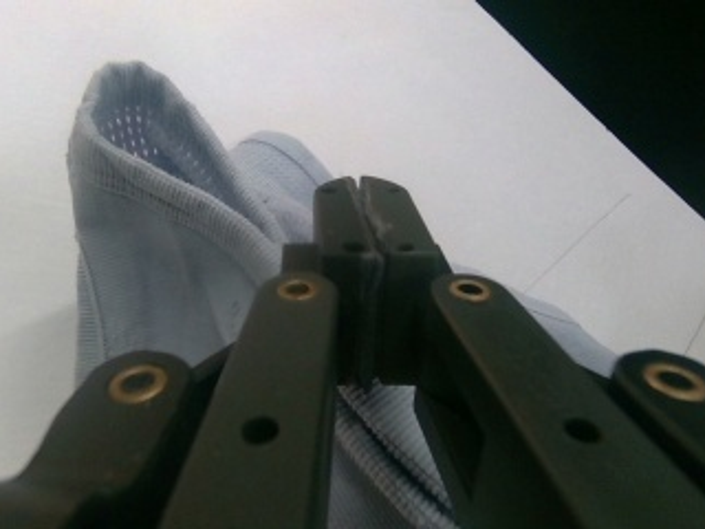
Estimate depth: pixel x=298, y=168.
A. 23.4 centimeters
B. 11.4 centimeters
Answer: A.
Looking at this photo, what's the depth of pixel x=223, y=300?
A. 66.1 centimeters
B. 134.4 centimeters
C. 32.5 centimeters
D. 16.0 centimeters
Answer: D.
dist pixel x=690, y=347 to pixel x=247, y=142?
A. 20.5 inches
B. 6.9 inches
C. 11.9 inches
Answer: C.
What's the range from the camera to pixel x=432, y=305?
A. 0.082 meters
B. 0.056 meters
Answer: A.
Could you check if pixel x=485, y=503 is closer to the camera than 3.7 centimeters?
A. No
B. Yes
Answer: A.
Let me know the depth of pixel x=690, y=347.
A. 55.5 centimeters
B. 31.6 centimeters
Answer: B.
